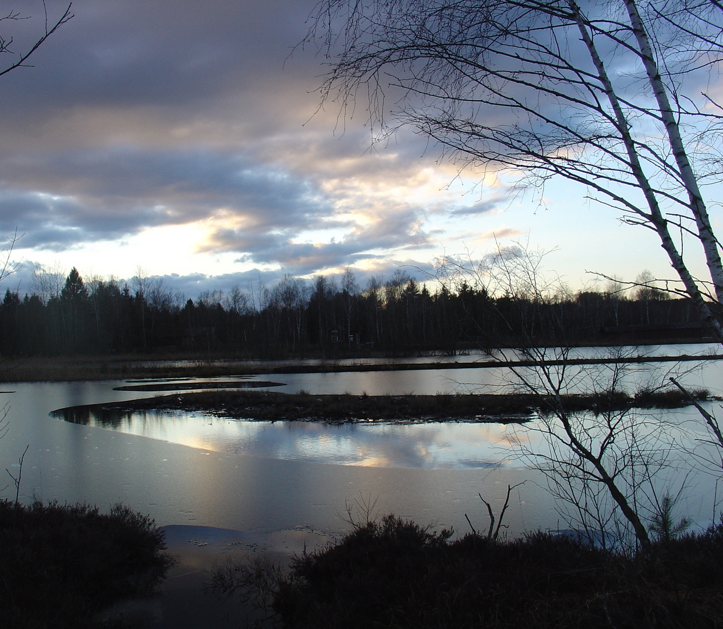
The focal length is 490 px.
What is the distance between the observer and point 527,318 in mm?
5379

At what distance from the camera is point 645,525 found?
6.96 meters

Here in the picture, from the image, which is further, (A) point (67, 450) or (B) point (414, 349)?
(B) point (414, 349)

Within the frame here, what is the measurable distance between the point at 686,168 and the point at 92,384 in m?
40.7

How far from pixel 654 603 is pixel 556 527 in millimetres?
4585

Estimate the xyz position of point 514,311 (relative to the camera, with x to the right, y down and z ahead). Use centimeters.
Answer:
(167, -3, 539)

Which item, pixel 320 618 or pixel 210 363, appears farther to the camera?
pixel 210 363

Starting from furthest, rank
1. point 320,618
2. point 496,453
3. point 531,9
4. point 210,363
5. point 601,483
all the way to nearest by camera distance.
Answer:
point 210,363
point 496,453
point 601,483
point 320,618
point 531,9

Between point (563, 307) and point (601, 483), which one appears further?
point (601, 483)

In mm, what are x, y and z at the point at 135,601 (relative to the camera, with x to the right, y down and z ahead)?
(-2386, 3030, 5207)

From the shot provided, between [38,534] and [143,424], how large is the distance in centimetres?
1413

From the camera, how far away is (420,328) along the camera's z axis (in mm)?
69125

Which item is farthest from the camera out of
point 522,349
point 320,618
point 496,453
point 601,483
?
point 496,453

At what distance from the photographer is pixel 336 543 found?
21.7 ft

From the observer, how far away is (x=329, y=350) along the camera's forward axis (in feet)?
218

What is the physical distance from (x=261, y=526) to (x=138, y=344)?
79.8 metres

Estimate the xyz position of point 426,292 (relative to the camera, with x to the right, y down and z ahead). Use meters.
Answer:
(1.06, -0.37, 8.09)

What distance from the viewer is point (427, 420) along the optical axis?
18922mm

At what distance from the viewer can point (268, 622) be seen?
15.5 ft

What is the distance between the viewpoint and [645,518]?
6262 millimetres

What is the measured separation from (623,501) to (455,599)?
7.25 feet

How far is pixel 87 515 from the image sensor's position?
6895 millimetres

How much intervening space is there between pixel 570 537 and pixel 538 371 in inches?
93.4
